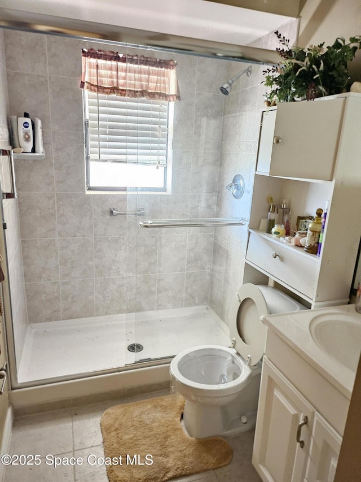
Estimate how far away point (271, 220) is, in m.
1.955
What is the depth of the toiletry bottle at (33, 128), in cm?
227.7
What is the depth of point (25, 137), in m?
2.207
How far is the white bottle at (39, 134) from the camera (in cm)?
228.9
